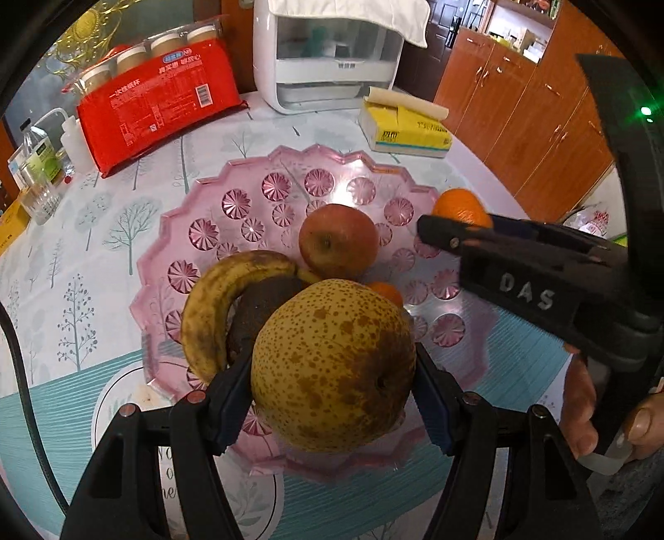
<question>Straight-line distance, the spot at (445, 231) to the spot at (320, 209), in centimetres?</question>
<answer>approximately 11.4 centimetres</answer>
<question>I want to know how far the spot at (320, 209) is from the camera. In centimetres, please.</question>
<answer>approximately 20.7 centimetres</answer>
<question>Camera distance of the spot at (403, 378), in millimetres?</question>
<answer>approximately 89 millimetres</answer>
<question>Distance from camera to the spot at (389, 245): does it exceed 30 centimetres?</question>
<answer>no</answer>
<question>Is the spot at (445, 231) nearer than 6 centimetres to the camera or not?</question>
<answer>no</answer>
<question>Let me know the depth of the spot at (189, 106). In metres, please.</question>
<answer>approximately 0.305 metres</answer>
